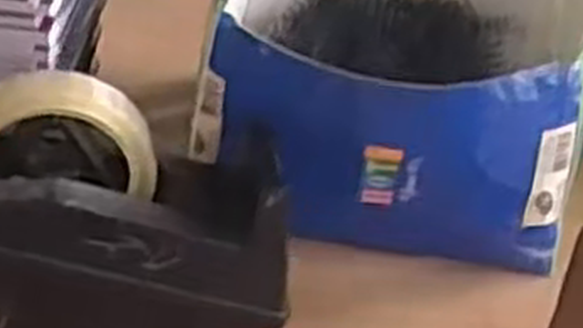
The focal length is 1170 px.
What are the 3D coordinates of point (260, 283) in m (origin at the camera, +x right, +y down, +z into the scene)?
(-0.016, 0.063, 0.611)

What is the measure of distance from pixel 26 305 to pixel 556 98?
299 millimetres

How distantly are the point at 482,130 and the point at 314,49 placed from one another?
0.204 m

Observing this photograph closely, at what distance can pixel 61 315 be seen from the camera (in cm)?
59.9

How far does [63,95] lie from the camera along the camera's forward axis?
56.7 cm

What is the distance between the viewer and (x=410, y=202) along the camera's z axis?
65.9 cm

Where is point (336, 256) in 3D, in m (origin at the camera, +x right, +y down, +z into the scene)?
(0.027, 0.056, 0.703)

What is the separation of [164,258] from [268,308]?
2.82 inches

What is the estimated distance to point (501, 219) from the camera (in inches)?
26.59

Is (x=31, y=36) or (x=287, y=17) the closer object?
(x=31, y=36)

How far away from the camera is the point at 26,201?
1.834ft

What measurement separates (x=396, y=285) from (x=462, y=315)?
43mm

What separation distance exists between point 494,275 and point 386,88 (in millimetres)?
165

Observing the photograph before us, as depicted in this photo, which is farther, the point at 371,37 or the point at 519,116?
the point at 371,37

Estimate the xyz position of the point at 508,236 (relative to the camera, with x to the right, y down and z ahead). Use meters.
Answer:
(0.127, 0.043, 0.682)

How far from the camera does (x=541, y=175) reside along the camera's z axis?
2.154 ft

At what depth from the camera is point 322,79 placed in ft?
2.005

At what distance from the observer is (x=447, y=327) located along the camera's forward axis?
66.9 centimetres

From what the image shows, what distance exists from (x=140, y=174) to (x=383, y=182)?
0.449ft

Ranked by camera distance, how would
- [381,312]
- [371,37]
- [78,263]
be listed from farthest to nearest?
[371,37] > [381,312] > [78,263]

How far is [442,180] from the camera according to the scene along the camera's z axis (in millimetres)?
645

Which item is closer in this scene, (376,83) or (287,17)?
(376,83)

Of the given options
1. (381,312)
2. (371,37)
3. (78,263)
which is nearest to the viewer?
(78,263)
